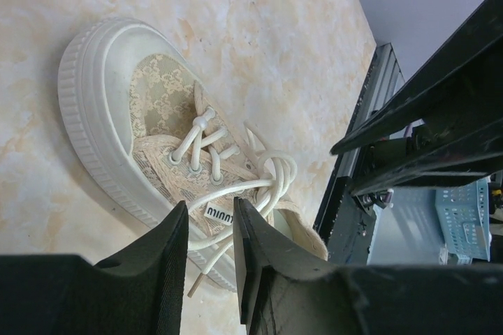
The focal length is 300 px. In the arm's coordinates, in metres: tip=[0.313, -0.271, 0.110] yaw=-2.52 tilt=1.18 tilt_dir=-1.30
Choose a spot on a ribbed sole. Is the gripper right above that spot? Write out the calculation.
Ribbed sole: at (68, 80)
Going straight down, the gripper lands at: (144, 210)
Gap right in the picture ≈ -0.057 m
Gap up in the picture ≈ 0.073 m
Picture right, in the arm's axes = (cos(yaw), sin(yaw)) = (cos(-2.52), sin(-2.52)) = (-0.813, -0.582)
Picture up, in the arm's axes = (-sin(yaw), cos(yaw)) = (0.582, -0.813)
Move = gap right · picture right + gap up · picture up = -0.057 · (-0.813, -0.582) + 0.073 · (0.582, -0.813) = (0.089, -0.026) m
New position = tip + move = (0.313, -0.271) + (0.089, -0.026) = (0.402, -0.297) m
Distance to move = √(0.089² + (-0.026)²) = 0.093 m
Lined up (within 0.02 m)? 0.093 ≥ 0.02, so no
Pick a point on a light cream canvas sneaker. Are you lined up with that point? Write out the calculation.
Light cream canvas sneaker: at (161, 149)
Going straight down, the gripper lands at: (144, 210)
Gap right in the picture ≈ -0.005 m (measured in the arm's xy plane; from this camera angle, the point appears right of the landing spot)
Gap up in the picture ≈ 0.037 m
Picture right, in the arm's axes = (cos(yaw), sin(yaw)) = (cos(-2.52), sin(-2.52)) = (-0.813, -0.582)
Picture up, in the arm's axes = (-sin(yaw), cos(yaw)) = (0.582, -0.813)
Move = gap right · picture right + gap up · picture up = -0.005 · (-0.813, -0.582) + 0.037 · (0.582, -0.813) = (0.026, -0.027) m
New position = tip + move = (0.313, -0.271) + (0.026, -0.027) = (0.339, -0.298) m
Distance to move = √(0.026² + (-0.027)²) = 0.037 m
Lined up (within 0.02 m)? 0.037 ≥ 0.02, so no
